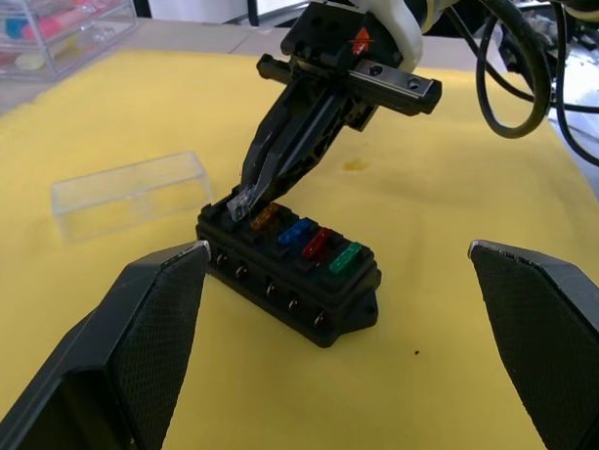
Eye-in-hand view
farther from camera: the point at column 194, row 246 than the fuse box at column 288, row 272? Answer in JSON.

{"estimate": false}

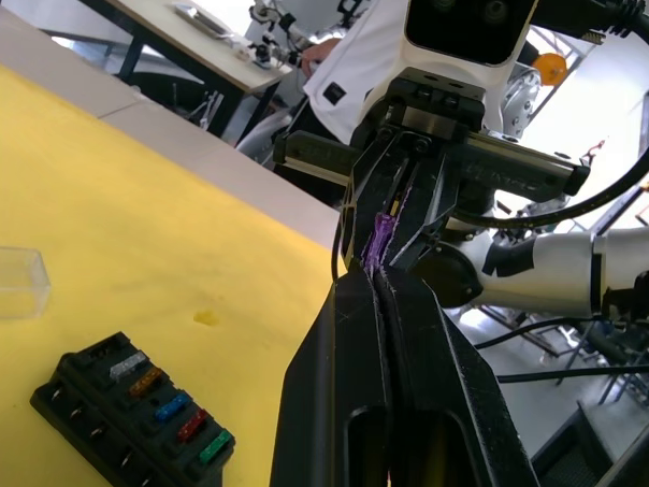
farther from camera: the point at column 600, row 24 than the fuse box at column 132, row 419? Answer in JSON.

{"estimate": false}

